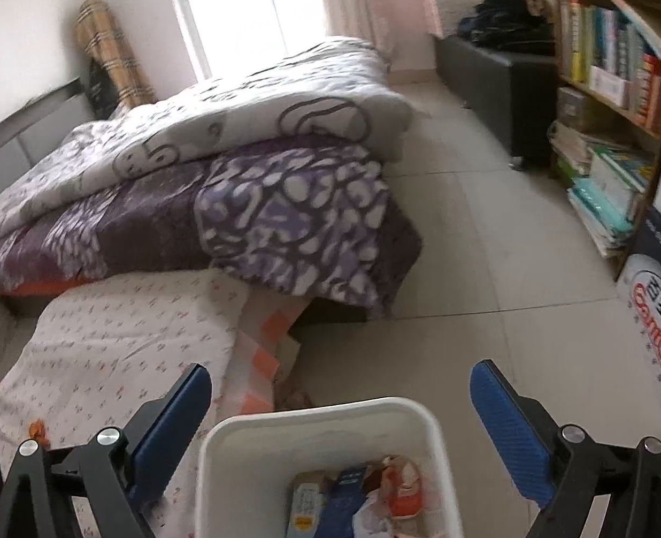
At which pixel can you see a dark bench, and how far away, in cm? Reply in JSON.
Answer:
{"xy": [498, 72], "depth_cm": 81.2}

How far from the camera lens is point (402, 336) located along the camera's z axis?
2.081 ft

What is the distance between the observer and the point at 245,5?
182.2 centimetres

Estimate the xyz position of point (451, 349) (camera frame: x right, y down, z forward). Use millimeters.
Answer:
(230, 152, 586)

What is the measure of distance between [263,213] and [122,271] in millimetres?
347

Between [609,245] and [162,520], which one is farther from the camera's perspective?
[609,245]

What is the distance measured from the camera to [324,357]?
2.098 ft

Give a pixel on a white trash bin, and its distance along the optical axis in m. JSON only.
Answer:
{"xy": [428, 436], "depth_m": 0.252}

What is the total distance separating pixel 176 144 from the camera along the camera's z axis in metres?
0.567

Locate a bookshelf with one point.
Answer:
(615,56)

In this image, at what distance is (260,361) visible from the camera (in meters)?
0.440

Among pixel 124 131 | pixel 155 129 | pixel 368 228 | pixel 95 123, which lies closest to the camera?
pixel 368 228

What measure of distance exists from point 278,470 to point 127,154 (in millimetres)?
689

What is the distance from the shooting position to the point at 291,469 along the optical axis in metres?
0.382

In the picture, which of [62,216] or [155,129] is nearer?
[155,129]

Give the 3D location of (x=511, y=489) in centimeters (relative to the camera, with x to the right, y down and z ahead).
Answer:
(27.8, 34.0, 36.9)

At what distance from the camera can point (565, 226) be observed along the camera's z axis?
0.739 meters

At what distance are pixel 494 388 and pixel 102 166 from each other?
0.876 m

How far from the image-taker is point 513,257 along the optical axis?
71.1 cm

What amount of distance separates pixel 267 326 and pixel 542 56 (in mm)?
1110
